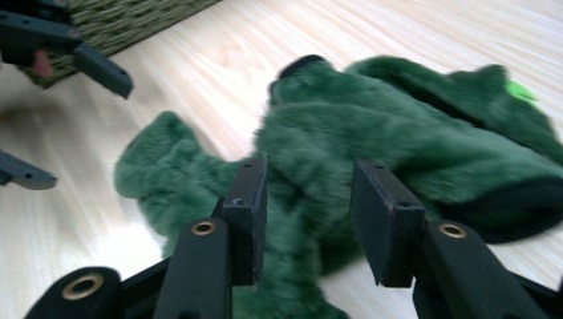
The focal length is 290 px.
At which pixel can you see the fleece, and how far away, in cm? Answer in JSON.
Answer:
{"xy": [410, 125], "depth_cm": 12.9}

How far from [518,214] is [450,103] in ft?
0.241

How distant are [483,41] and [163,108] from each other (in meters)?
0.278

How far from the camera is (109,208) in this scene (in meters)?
0.196

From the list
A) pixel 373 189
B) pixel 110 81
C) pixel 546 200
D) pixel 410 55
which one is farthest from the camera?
pixel 410 55

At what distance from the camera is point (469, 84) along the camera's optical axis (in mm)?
171

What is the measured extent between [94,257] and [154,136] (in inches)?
3.30

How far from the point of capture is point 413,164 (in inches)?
4.97

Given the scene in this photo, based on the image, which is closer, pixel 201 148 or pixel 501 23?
pixel 201 148

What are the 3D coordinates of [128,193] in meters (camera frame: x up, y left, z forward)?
(-0.022, 0.097, 0.182)

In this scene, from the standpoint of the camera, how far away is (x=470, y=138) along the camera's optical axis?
12.3 centimetres

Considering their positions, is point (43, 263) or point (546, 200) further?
point (43, 263)

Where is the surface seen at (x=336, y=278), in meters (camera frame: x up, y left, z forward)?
(-0.066, -0.031, 0.160)

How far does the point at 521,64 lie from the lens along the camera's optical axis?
0.229m

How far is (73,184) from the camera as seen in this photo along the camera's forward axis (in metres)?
0.209

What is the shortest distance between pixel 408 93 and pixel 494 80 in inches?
1.85

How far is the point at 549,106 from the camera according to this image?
206mm

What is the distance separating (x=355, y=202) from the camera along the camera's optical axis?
0.315 ft
